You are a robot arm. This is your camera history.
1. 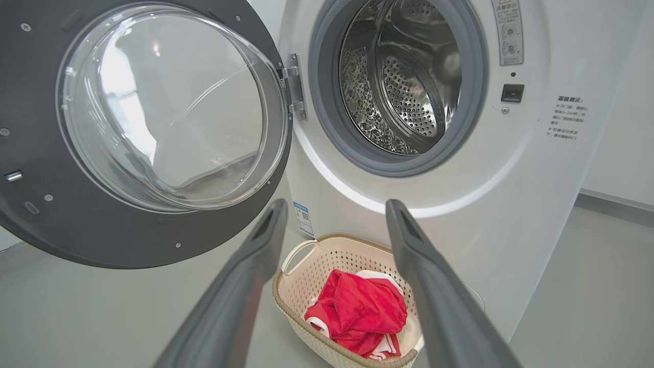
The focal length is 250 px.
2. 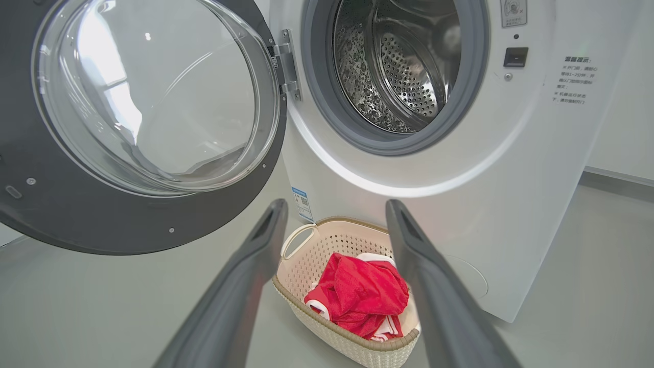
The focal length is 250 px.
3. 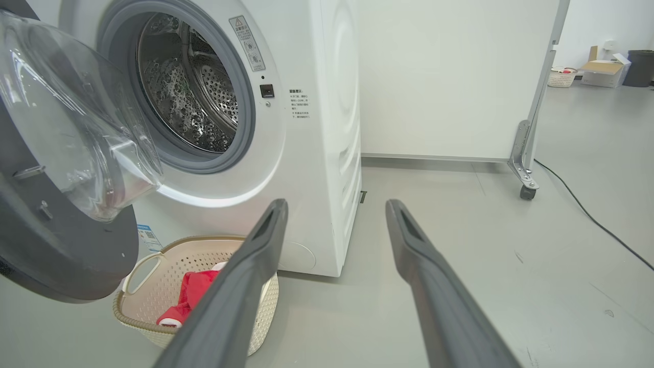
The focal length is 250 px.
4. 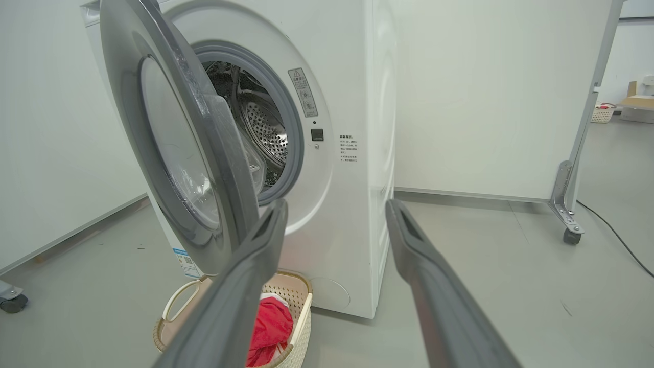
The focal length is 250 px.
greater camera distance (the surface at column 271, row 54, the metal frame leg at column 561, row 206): The metal frame leg at column 561, row 206
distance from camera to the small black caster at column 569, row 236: 0.770 meters
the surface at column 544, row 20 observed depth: 0.681 meters
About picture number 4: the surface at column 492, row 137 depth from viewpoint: 0.877 meters
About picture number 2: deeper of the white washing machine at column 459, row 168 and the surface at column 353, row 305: The surface at column 353, row 305
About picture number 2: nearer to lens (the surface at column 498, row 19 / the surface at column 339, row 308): The surface at column 498, row 19
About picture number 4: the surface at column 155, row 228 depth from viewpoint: 1.173 meters
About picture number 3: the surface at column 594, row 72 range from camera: 2.287 meters
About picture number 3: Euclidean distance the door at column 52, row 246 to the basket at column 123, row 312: 0.307 meters
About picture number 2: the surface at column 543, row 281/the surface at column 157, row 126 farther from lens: The surface at column 543, row 281
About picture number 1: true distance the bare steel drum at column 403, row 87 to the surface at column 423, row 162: 0.131 meters
